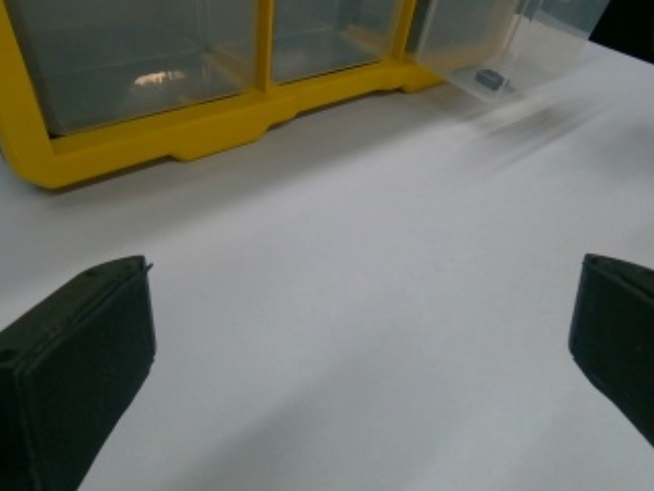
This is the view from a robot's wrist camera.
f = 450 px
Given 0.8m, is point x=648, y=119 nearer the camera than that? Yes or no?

Yes

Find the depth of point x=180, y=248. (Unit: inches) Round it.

8in

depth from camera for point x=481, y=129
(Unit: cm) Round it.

32cm

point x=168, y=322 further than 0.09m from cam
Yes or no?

Yes

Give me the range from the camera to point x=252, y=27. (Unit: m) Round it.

0.24m

